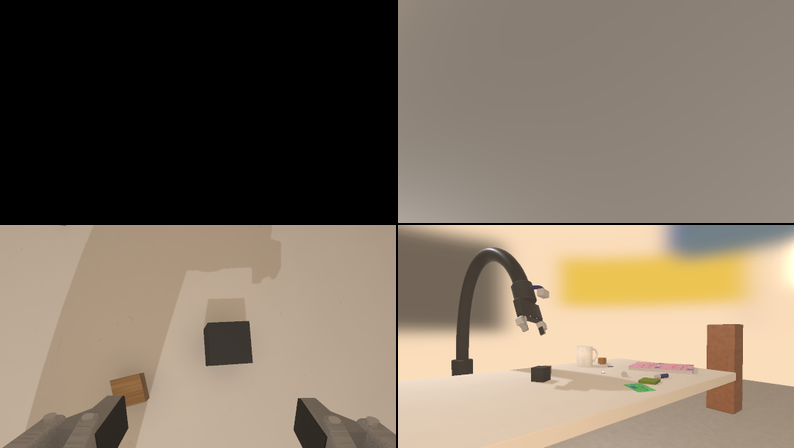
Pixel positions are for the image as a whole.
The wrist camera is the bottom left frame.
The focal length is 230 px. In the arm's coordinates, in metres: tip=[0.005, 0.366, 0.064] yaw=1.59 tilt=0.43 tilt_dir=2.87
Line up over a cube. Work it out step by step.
Cube: pixel (227, 343)
Spot straight below the gripper: (193, 387)
Offset right in the picture ~ 0.030 m
Offset up in the picture ~ 0.046 m
Picture right, in the arm's axes = (cos(yaw), sin(yaw)) = (cos(1.59), sin(1.59)) = (-0.019, 1.000)
Picture up, in the arm's axes = (-sin(yaw), cos(yaw)) = (-1.000, -0.019)
Move = offset right * picture right + offset up * picture up = 0.030 * (-0.019, 1.000) + 0.046 * (-1.000, -0.019) = (-0.047, 0.029) m
Goal = tip + move = (0.005, 0.366) + (-0.047, 0.029) = (-0.042, 0.395) m
Distance to move = sqrt((-0.047)**2 + 0.029**2) = 0.055 m
Lined up before the move (within 0.02 m)? 0.055 >= 0.02, so no
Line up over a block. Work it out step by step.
Block: pixel (131, 388)
Spot straight below the gripper: (193, 387)
Offset right in the picture ~ -0.064 m
Offset up in the picture ~ 0.000 m
Picture right, in the arm's axes = (cos(yaw), sin(yaw)) = (cos(1.59), sin(1.59)) = (-0.019, 1.000)
Picture up, in the arm's axes = (-sin(yaw), cos(yaw)) = (-1.000, -0.019)
Move = offset right * picture right + offset up * picture up = -0.064 * (-0.019, 1.000) + 0.000 * (-1.000, -0.019) = (0.001, -0.064) m
Goal = tip + move = (0.005, 0.366) + (0.001, -0.064) = (0.006, 0.302) m
Distance to move = sqrt(0.001**2 + (-0.064)**2) = 0.064 m
Lined up before the move (within 0.02 m)? 0.064 >= 0.02, so no
